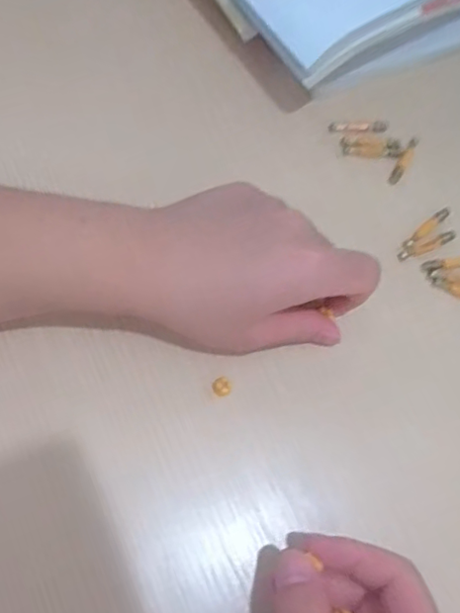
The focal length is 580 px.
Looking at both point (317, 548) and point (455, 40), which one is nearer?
point (317, 548)

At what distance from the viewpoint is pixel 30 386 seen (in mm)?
329

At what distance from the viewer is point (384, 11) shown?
0.364 metres

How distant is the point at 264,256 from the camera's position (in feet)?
0.969

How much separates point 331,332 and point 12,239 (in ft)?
0.603

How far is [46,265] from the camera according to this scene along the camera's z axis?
11.74 inches

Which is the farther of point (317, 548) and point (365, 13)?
point (365, 13)

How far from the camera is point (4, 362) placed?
332 mm

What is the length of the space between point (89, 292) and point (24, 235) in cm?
4.4

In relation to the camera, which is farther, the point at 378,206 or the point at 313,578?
the point at 378,206

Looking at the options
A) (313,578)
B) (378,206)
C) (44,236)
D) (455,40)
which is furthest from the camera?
(455,40)

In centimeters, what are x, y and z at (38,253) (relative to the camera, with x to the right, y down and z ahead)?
(-9.9, -2.7, 29.4)

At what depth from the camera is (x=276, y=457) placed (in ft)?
1.149

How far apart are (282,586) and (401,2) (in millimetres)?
340

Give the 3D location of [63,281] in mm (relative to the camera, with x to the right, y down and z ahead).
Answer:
(-88, -13, 303)

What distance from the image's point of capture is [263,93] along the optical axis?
422 mm

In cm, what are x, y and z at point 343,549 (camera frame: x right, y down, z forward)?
(5.4, 11.6, 27.5)

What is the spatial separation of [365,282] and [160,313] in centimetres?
11.0

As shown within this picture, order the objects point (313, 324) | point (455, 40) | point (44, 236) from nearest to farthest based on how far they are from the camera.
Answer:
1. point (44, 236)
2. point (313, 324)
3. point (455, 40)

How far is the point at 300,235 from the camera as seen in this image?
0.300 meters

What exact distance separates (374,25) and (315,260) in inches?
6.73

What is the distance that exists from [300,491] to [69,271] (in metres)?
0.186

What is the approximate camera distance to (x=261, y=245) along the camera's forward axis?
0.969 feet
